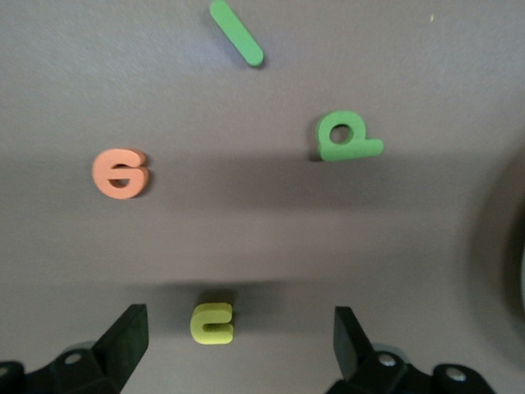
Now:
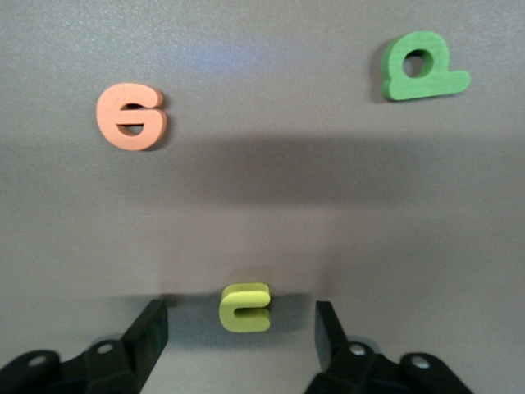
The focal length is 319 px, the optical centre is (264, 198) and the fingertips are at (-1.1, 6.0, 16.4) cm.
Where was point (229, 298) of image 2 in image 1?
[198, 315]
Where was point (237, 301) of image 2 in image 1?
[205, 318]
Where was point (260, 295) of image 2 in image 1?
[224, 313]
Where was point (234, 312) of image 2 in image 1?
[203, 327]
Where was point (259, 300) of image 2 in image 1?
[223, 317]
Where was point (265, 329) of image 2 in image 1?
[229, 341]
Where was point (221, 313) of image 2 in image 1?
[192, 326]
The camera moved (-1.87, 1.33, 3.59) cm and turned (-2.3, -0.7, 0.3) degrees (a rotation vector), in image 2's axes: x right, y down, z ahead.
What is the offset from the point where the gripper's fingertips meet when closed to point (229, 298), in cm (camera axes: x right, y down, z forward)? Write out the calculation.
In image 1: (198, 315)
Lens distortion: small
With the camera's turn undone = (198, 315) rotated by (2.3, 0.7, -0.3) degrees = (204, 301)
Shift in x = 204 − 229 = -25 px
Pixels from centre = 204 − 264 = -60 px
Depth = (focal length × move right − pixels from centre × move ahead) / shift = (319 × (-1.87) − (-60) × 3.59) / (-25) = (-596.53 − (-215.4)) / (-25) = -381.13 / (-25) = 15.2 cm
Right of the camera = (x − centre x) × depth / focal length = (229 − 264) × 15.2 / 319 = -1.7 cm
Down from the camera = (y − centre y) × depth / focal length = (298 − 198) × 15.2 / 319 = 4.8 cm
Offset = (right, down, depth) − fingertips = (-1.7, 4.8, 15.2) − (-1.1, 6.0, 16.4) = (-0.6, -1.2, -1.2) cm
If I closed now, would that point be between the fingertips? maybe
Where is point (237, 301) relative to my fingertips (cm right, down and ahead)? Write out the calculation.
In image 1: (205, 318)
Lens distortion: small
With the camera's turn undone = (205, 318) rotated by (2.3, 0.7, -0.3) degrees = (210, 304)
Shift in x = 210 − 237 = -27 px
Pixels from centre = 210 − 264 = -54 px
Depth = (focal length × move right − pixels from centre × move ahead) / shift = (319 × (-1.87) − (-54) × 3.59) / (-27) = (-596.53 − (-193.86)) / (-27) = -402.67 / (-27) = 14.9 cm
Right of the camera = (x − centre x) × depth / focal length = (237 − 264) × 14.9 / 319 = -1.3 cm
Down from the camera = (y − centre y) × depth / focal length = (301 − 198) × 14.9 / 319 = 4.8 cm
Offset = (right, down, depth) − fingertips = (-1.3, 4.8, 14.9) − (-1.1, 6.0, 16.4) = (-0.2, -1.2, -1.5) cm
If I closed now, would that point be between the fingertips? maybe
